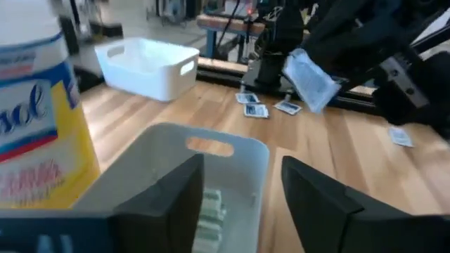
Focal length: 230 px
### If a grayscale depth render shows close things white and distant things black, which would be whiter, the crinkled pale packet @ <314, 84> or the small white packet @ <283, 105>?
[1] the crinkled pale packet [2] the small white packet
[1]

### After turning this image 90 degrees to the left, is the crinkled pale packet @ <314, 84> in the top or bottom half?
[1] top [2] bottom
[1]

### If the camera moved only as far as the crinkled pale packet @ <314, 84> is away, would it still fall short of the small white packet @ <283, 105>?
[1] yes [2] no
[1]

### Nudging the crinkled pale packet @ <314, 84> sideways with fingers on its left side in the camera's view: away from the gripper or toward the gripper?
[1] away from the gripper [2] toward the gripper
[1]

